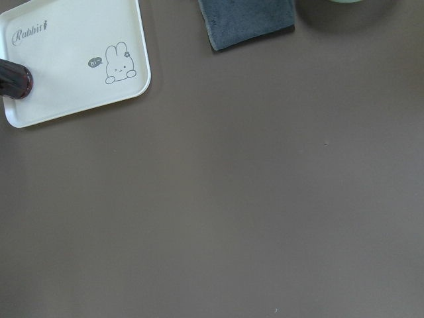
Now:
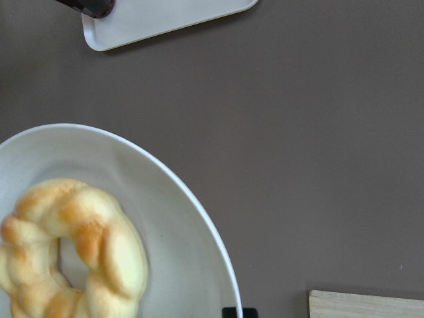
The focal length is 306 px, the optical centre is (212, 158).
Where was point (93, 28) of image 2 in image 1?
[14, 107]
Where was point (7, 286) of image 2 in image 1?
out of view
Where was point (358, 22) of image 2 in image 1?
[223, 107]
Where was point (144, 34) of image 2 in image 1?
[58, 113]
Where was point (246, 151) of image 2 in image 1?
[146, 214]
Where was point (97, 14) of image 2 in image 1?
[16, 97]
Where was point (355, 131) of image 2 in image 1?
[228, 195]
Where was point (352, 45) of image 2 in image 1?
[220, 125]
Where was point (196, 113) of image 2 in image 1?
[103, 181]
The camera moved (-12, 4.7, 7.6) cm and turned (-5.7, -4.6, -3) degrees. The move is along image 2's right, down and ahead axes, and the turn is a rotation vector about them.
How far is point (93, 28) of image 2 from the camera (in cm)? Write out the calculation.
Match in image 1: (14, 107)
Lens distortion: small
With the camera's turn undone = (14, 107) rotated by (5.7, 4.6, 3) degrees = (47, 69)
Disparity in x = 47 - 93 = -46 px
Pixels from centre = 47 - 212 = -165 px
Depth = (focal length * move right - pixels from centre * move ahead) / disparity = (306 * (-12) - (-165) * 7.6) / (-46) = (-3672 - (-1254)) / (-46) = -2418 / (-46) = 52.6 cm
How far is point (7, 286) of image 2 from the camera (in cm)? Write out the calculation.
Match in image 1: out of view, so can't triangulate
Depth: about 18.1 cm
